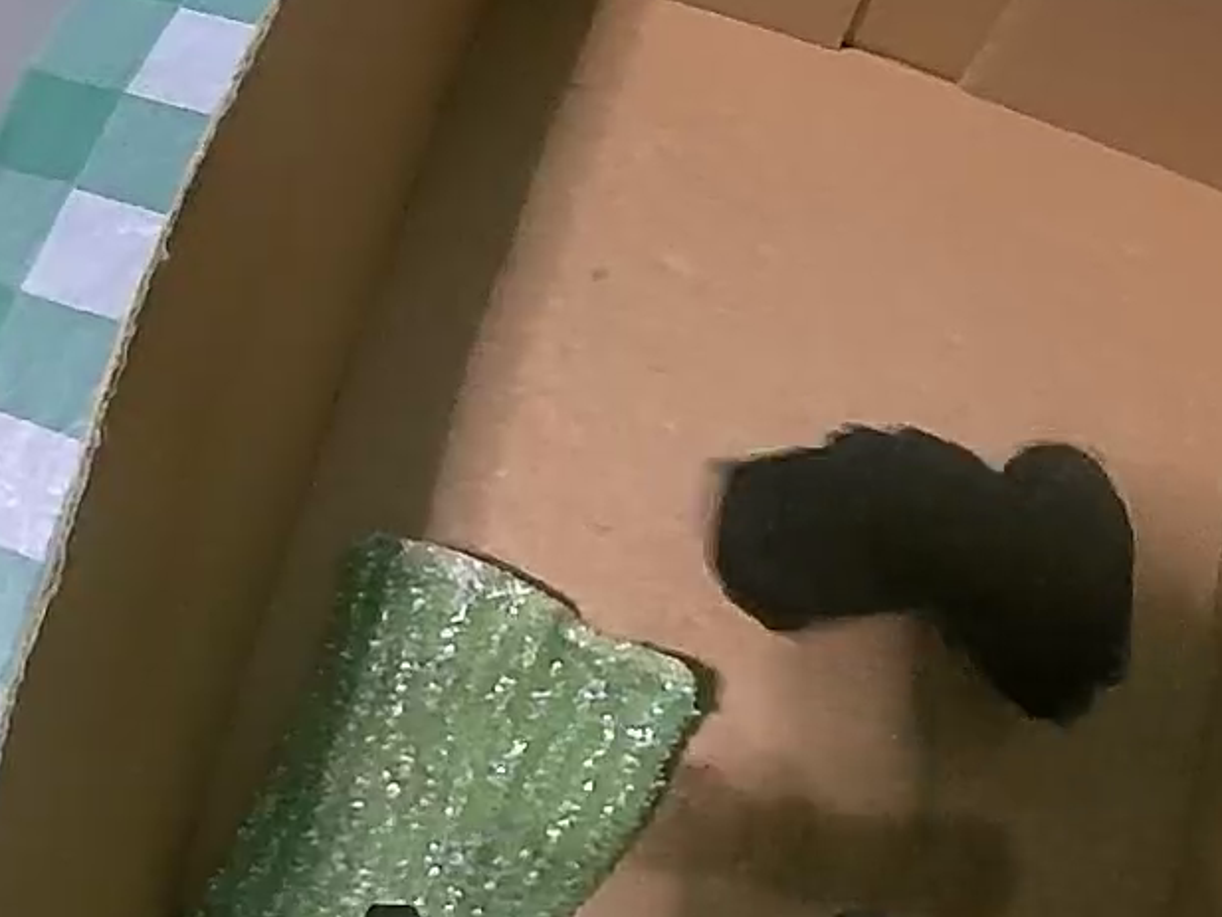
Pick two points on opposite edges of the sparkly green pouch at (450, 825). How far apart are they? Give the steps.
Physical size ≈ 7.1 cm
Endpoints: (281, 743), (589, 893)
Apparent size = sqrt((589 - 281)^2 + (893 - 743)^2) = 343 px
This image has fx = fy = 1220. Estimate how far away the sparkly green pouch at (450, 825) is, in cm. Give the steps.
Distance = focal length * physical size / apparent size = 1220 * 7.1 / 343 = 25.3 cm
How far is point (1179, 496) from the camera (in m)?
0.281
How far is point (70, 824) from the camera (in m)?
0.174
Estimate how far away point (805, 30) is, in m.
0.289
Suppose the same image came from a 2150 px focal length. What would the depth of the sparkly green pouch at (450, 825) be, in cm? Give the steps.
Distance = focal length * physical size / apparent size = 2150 * 7.1 / 343 = 44.5 cm
